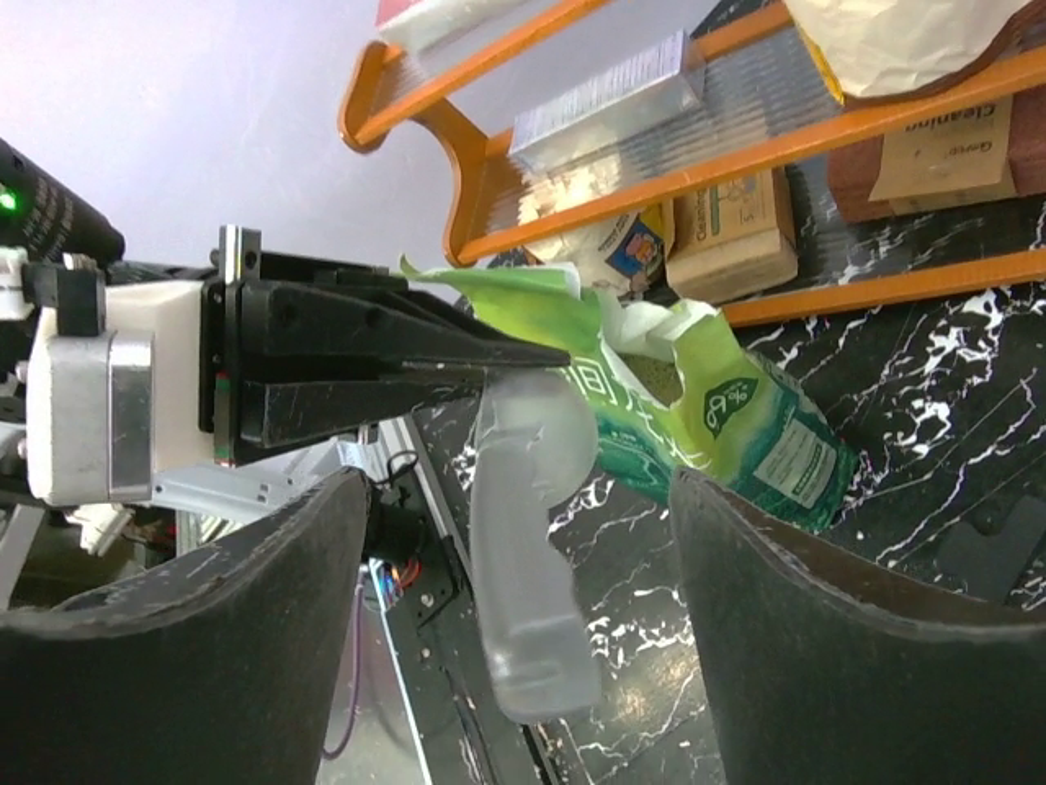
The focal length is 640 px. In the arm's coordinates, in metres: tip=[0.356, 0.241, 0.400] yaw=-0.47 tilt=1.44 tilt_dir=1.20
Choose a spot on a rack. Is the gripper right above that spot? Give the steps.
Rack: at (768, 113)
Going straight down, the gripper lands at: (900, 666)
Gap right in the picture ≈ 0.046 m, after correcting for the viewing angle (in raw pixels, the point is left of the landing spot)
Gap up in the picture ≈ 0.340 m
Picture right, in the arm's axes = (cos(yaw), sin(yaw)) = (cos(-0.47), sin(-0.47)) = (0.892, -0.453)
Picture up, in the arm's axes = (-sin(yaw), cos(yaw)) = (0.453, 0.892)
Move = gap right × picture right + gap up × picture up = 0.046 × (0.892, -0.453) + 0.340 × (0.453, 0.892) = (0.195, 0.282) m
New position = tip + move = (0.356, 0.241) + (0.195, 0.282) = (0.551, 0.523) m
Distance to move = √(0.195² + 0.282²) = 0.343 m
Lined up (within 0.02 m)? 0.343 ≥ 0.02, so no
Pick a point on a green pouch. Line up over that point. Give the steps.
Green pouch: at (666, 376)
Going straight down, the gripper lands at: (900, 666)
Gap right in the picture ≈ -0.034 m
Gap up in the picture ≈ 0.125 m
Picture right, in the arm's axes = (cos(yaw), sin(yaw)) = (cos(-0.47), sin(-0.47)) = (0.892, -0.453)
Picture up, in the arm's axes = (-sin(yaw), cos(yaw)) = (0.453, 0.892)
Move = gap right × picture right + gap up × picture up = -0.034 × (0.892, -0.453) + 0.125 × (0.453, 0.892) = (0.026, 0.127) m
New position = tip + move = (0.356, 0.241) + (0.026, 0.127) = (0.382, 0.368) m
Distance to move = √(0.026² + 0.127²) = 0.130 m
Lined up before moving (within 0.02 m)? 0.130 ≥ 0.02, so no
